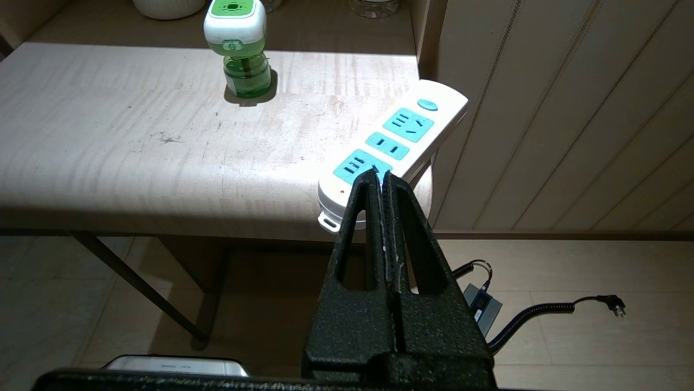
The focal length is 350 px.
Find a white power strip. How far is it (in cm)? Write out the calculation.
Pixel: (396, 144)
Edge pixels: (365, 129), (410, 181)
Span in the image = √((410 − 365)² + (181 − 129)²) = 69 px
Actual span ≈ 5.5 cm
Distance from the camera = focal length × actual span / span in the image = 350 × 5.5 / 69 = 27.9 cm
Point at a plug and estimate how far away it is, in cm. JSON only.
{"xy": [615, 304], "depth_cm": 99.2}
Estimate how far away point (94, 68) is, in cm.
38.5
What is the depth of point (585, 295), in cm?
101.0
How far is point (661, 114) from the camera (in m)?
0.726
